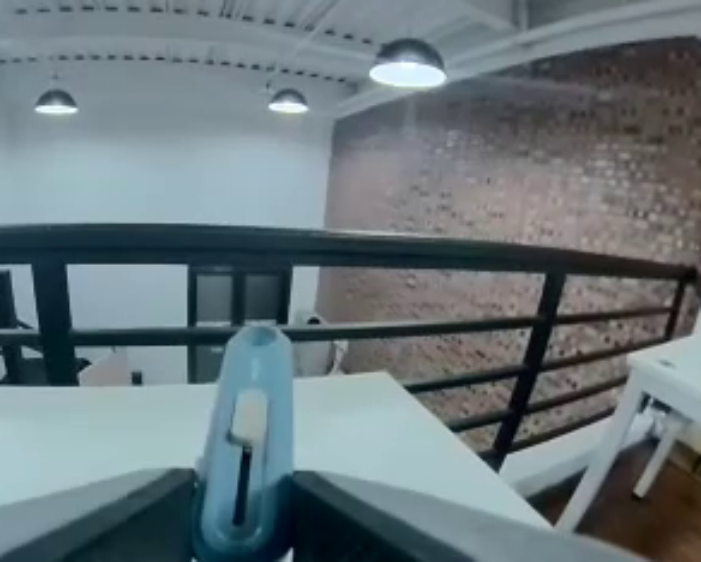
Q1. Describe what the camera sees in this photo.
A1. A gripper holds up a blue-grey tool with a pale slider and a dark slot, in front of a white table. Behind it is a black metal railing, with a white wall and a brick wall beyond. Dome-shaped lamps hang from the ceiling, and part of another white table is on the right.

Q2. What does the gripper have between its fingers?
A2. A blue-grey tool with a pale slider, like a utility knife.

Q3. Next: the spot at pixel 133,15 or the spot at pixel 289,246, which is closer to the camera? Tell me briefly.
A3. That's the spot at pixel 289,246.

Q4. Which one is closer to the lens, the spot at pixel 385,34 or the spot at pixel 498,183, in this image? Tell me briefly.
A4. Looks like the spot at pixel 498,183.

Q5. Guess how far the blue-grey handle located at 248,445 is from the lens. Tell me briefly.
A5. Somewhere near 10 cm.

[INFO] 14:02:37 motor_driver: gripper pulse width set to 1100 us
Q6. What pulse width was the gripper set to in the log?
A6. 1100 us

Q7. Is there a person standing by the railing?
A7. No, nobody is visible there.

